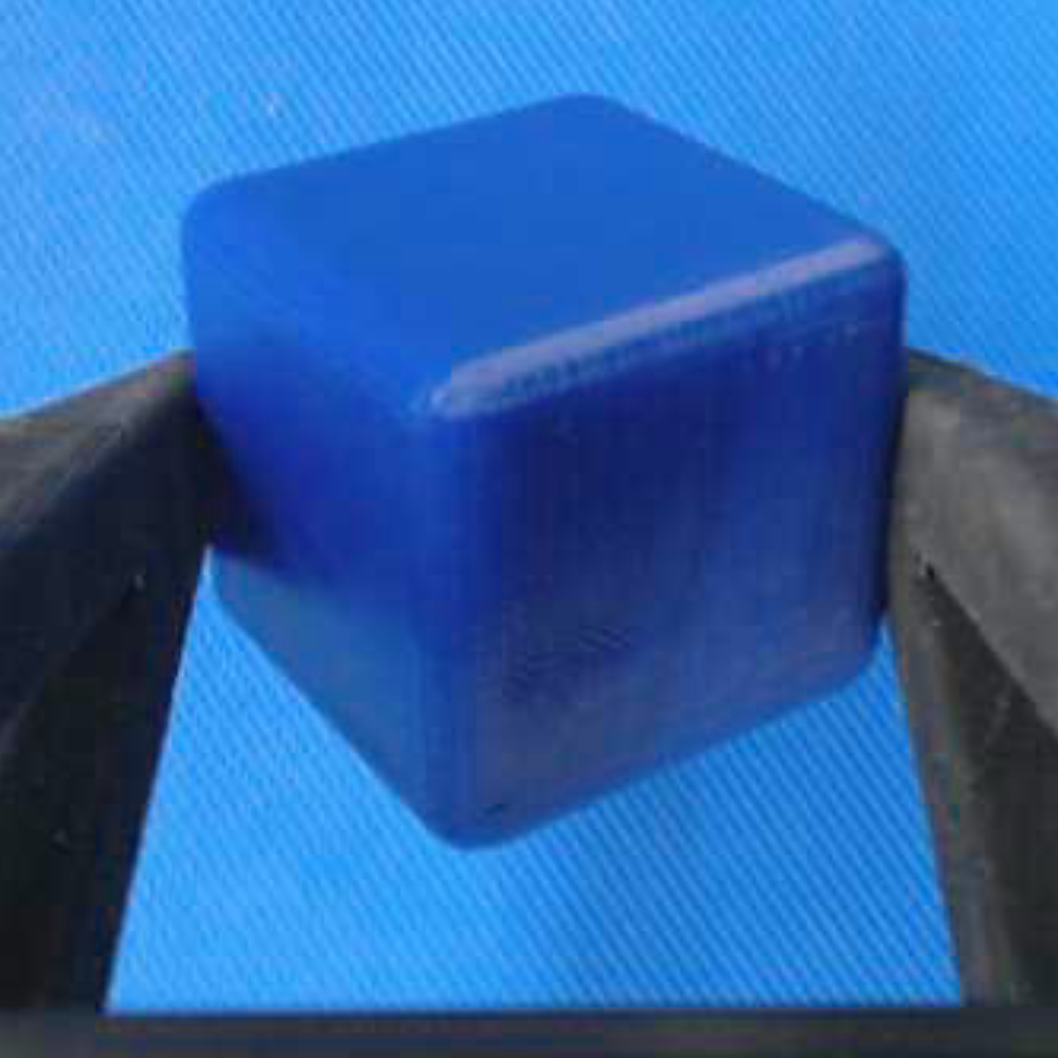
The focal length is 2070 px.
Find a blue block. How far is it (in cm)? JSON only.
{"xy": [548, 376], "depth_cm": 11.8}
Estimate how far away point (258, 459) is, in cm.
14.0
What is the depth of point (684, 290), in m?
0.125
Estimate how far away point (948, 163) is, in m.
0.231
